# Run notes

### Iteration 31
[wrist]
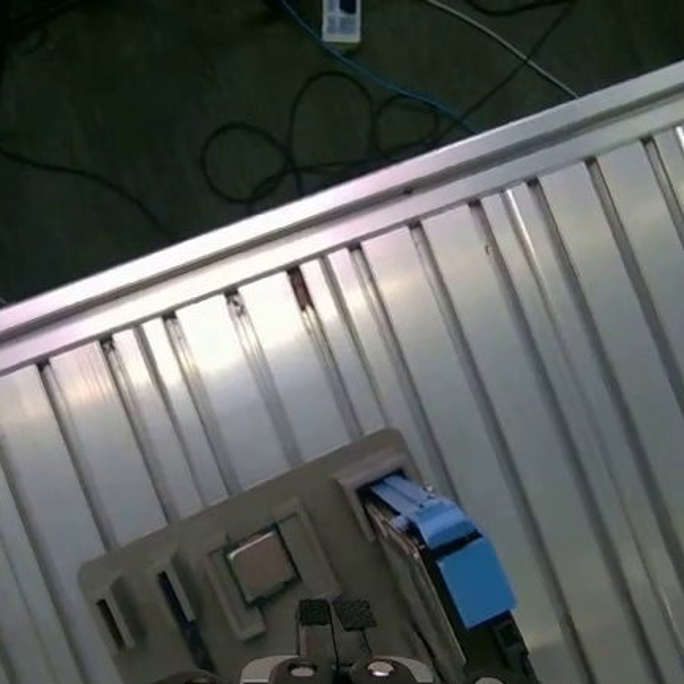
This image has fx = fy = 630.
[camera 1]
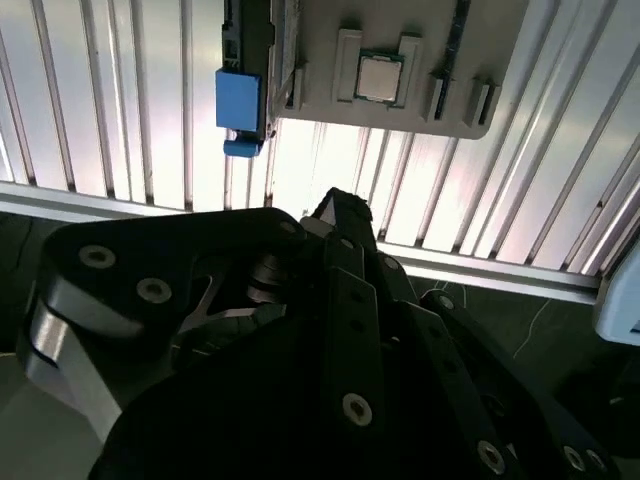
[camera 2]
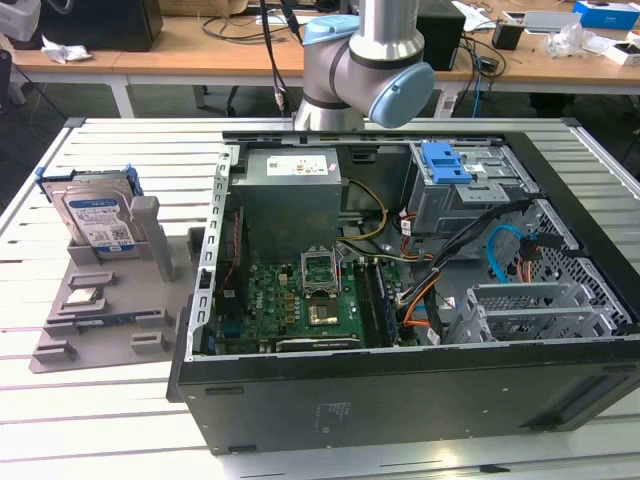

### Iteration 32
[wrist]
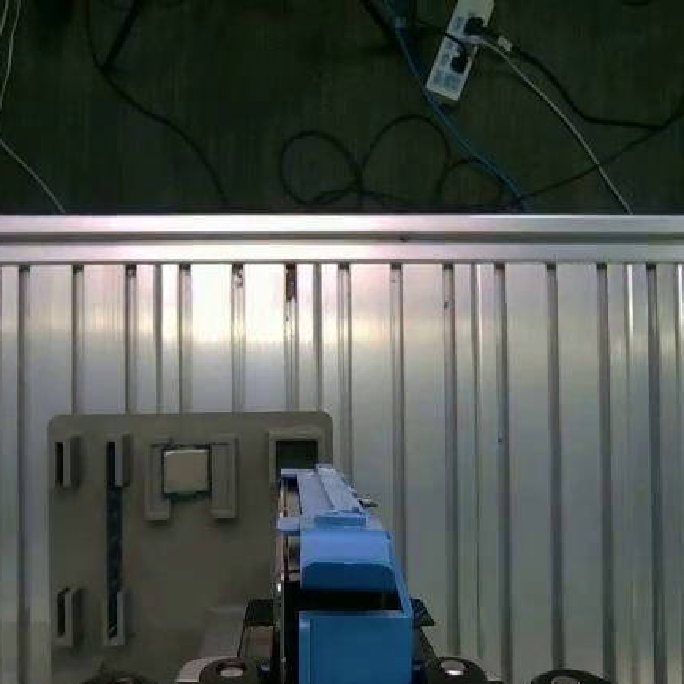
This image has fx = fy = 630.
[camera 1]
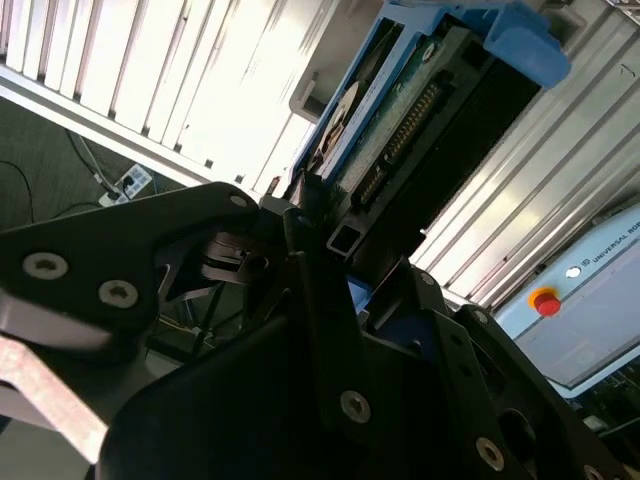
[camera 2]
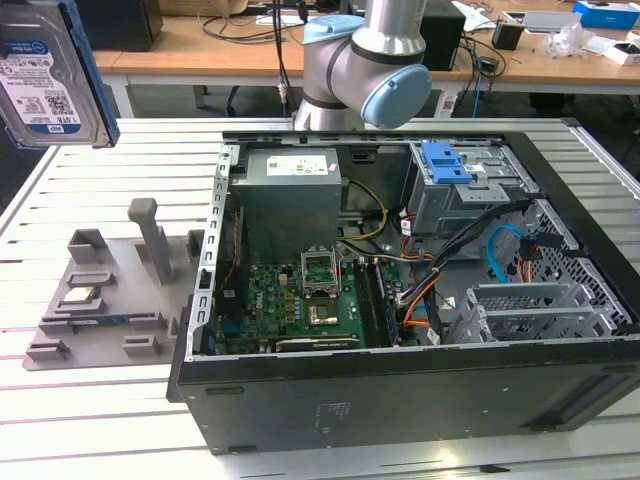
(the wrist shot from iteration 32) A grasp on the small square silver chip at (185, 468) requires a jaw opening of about 1.2 inches.
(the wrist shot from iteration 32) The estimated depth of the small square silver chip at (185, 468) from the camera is 17.7 inches.
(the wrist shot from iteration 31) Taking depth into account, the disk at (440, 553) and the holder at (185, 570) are 7.3 inches apart.
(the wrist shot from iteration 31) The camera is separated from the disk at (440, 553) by 8.7 inches.
